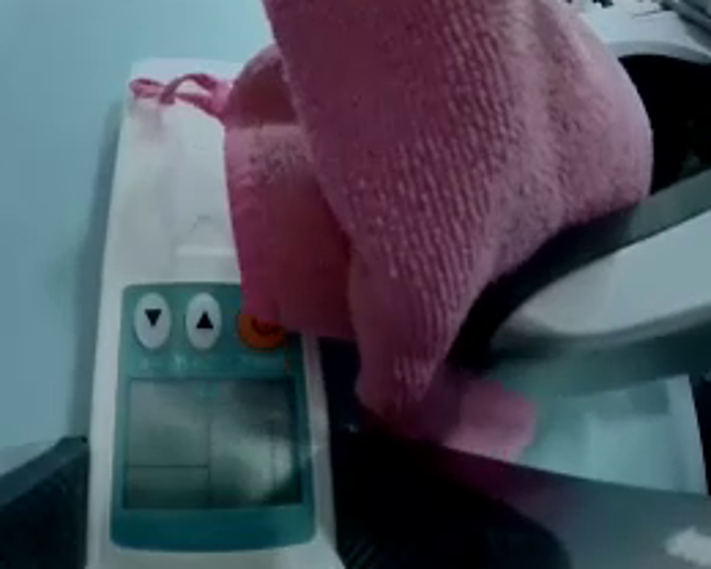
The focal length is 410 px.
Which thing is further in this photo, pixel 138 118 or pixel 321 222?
pixel 138 118

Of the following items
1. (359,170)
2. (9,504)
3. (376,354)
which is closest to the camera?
(9,504)

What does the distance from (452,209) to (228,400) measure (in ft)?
0.204

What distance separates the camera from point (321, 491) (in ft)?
0.294

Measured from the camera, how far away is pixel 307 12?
0.193 feet

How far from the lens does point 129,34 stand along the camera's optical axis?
0.465 ft

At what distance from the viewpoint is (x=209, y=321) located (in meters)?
0.094

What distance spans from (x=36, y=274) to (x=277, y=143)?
83 mm

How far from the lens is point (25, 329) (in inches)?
3.48

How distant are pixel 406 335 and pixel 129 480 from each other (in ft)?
0.215

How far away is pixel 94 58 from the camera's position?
0.130 meters

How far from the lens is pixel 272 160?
73 mm

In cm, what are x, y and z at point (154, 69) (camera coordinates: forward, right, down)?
(12.0, -6.6, -7.6)

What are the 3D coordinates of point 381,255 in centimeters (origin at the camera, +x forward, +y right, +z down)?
(7.6, 0.5, -0.5)

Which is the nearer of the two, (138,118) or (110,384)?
(110,384)

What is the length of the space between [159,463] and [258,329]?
38mm

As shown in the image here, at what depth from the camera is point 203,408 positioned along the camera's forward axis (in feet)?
0.288

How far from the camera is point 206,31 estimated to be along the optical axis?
0.157 m

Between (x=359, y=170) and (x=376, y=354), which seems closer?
(x=359, y=170)

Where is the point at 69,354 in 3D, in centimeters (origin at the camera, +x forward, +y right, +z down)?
(9.2, -7.4, 2.1)

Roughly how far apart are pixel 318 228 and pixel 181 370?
47 mm

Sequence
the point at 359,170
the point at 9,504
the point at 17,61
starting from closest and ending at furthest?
1. the point at 9,504
2. the point at 359,170
3. the point at 17,61
